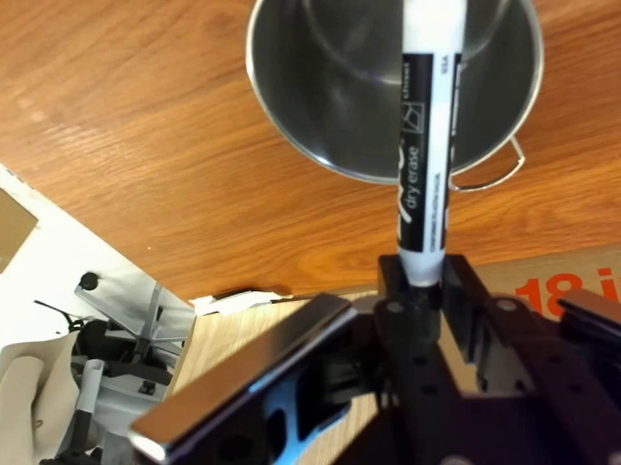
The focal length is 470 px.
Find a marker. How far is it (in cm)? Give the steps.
Location: (420, 150)
Endpoints: (400, 142), (453, 144)
Span in the image = √((453 − 400)² + (144 − 142)²) = 53 px
Real span ≈ 1.5 cm
Depth = focal length × real span ÷ span in the image = 470 × 1.5 ÷ 53 = 13.3 cm
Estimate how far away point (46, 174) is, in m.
0.33
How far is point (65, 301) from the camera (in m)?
2.16
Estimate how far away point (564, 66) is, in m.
0.22
